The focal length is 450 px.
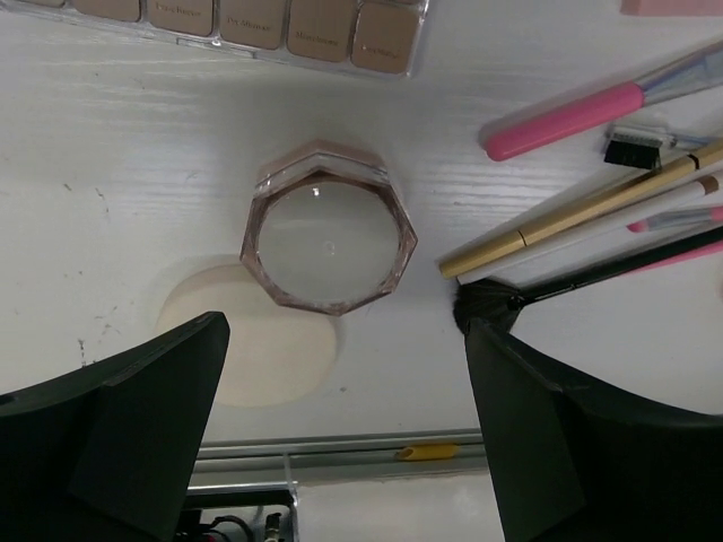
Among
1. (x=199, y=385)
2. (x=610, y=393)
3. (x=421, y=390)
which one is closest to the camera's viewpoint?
(x=610, y=393)

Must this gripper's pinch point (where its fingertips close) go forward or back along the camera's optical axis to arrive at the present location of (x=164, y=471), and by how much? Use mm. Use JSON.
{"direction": "back", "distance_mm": 42}

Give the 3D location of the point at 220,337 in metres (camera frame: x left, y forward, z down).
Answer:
(0.048, 0.150, 0.021)

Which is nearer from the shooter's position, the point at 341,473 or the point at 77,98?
the point at 77,98

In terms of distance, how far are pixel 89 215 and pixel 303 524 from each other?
27.1 centimetres

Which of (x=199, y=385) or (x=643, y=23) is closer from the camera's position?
(x=199, y=385)

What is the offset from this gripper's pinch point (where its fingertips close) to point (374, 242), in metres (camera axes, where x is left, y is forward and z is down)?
(-0.011, 0.020, -0.029)

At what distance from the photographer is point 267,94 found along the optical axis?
6.25 inches

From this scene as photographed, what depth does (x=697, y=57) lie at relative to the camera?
16.3cm

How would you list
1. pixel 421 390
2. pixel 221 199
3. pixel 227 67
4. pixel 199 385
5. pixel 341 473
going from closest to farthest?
pixel 199 385, pixel 227 67, pixel 221 199, pixel 421 390, pixel 341 473

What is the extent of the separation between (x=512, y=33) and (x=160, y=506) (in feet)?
0.590

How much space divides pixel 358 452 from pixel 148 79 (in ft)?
0.814

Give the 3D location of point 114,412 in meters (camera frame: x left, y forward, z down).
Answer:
(0.048, 0.085, 0.027)

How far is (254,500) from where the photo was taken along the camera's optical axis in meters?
0.311

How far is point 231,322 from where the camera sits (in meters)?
0.206

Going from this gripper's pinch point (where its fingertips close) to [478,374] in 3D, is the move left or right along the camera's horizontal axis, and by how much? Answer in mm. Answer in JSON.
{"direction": "right", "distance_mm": 42}

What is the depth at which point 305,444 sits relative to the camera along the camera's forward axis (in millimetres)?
287

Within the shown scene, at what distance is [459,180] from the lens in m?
0.186

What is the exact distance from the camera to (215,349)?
14.3cm

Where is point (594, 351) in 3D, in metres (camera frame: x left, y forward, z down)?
(-0.137, 0.260, 0.045)

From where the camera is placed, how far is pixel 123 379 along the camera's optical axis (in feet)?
0.293

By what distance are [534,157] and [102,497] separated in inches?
7.15

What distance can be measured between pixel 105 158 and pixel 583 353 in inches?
10.30

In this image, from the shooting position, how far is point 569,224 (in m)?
0.196

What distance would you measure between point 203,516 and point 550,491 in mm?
303

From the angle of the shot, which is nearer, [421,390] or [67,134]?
[67,134]

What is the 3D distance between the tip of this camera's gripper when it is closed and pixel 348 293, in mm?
34
